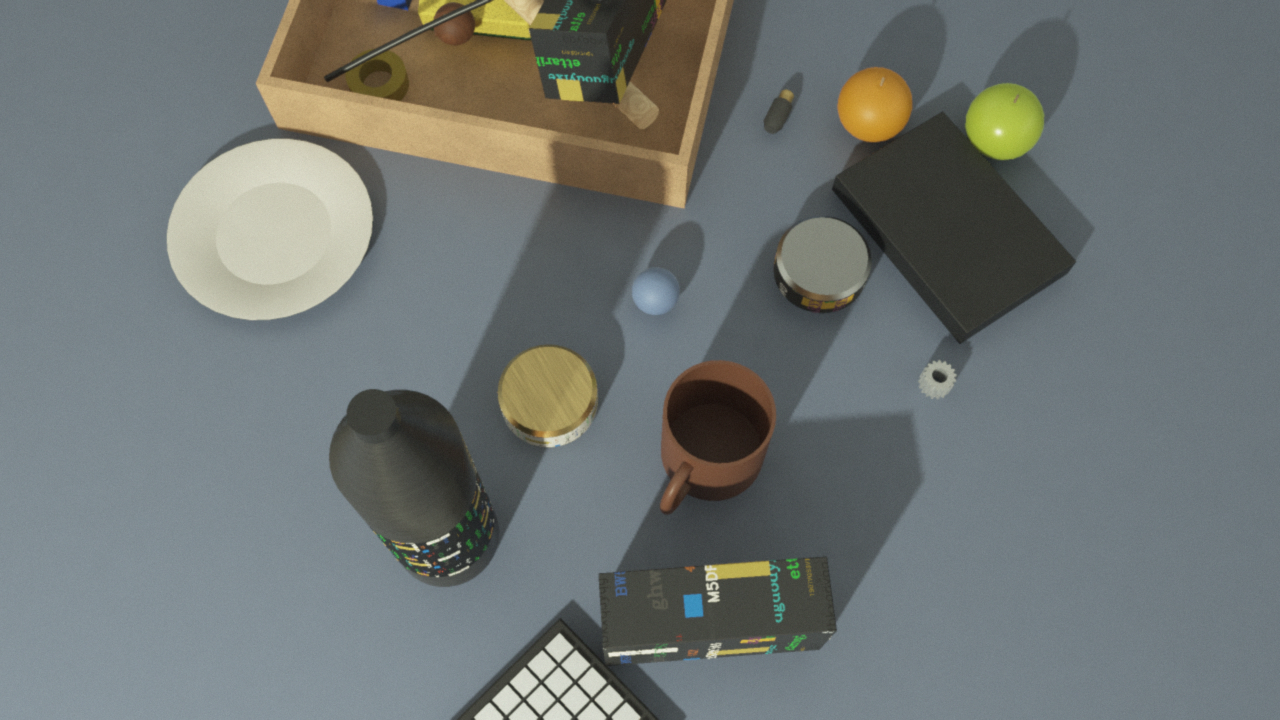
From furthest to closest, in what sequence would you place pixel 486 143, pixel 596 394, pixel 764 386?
pixel 486 143, pixel 596 394, pixel 764 386

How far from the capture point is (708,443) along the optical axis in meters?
1.042

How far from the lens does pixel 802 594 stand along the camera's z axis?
35.52 inches

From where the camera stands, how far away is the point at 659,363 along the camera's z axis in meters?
1.074

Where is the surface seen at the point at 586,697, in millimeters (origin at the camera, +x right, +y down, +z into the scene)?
(-42, 266, 950)

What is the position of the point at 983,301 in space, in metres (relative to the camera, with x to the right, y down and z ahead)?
(0.304, -0.052, 1.067)

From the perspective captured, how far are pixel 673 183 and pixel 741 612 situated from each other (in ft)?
1.321

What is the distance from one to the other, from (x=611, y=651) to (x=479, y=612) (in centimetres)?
14.2

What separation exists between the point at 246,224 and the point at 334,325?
0.135m

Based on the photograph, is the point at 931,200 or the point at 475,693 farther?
the point at 931,200

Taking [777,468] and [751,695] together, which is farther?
[777,468]

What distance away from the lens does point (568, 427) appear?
101.5cm

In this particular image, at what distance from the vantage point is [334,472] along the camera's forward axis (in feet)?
2.587

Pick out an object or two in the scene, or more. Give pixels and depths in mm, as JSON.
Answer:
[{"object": "box", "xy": [952, 226], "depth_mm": 1095}, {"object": "gear", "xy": [939, 373], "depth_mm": 1060}]

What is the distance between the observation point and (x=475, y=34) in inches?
47.05

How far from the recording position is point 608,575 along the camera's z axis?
2.977 ft

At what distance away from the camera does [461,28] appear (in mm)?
1130

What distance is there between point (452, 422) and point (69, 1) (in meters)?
0.736
